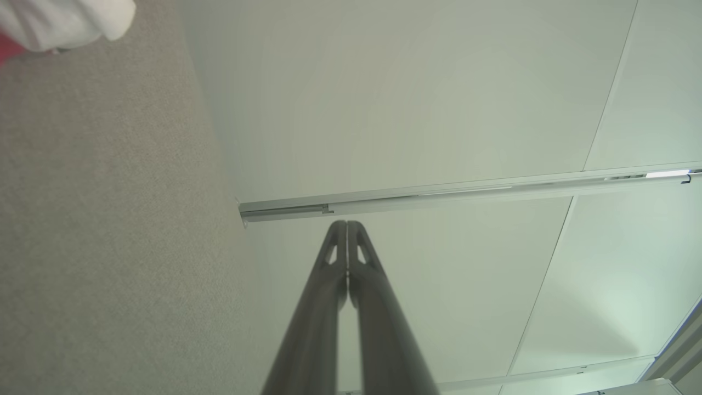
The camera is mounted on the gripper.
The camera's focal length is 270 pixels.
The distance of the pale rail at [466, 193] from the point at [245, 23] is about 26.5 inches.
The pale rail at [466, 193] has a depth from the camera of 29.3 inches.
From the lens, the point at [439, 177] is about 28.7 inches away.
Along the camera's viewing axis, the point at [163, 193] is 8.7 inches out.
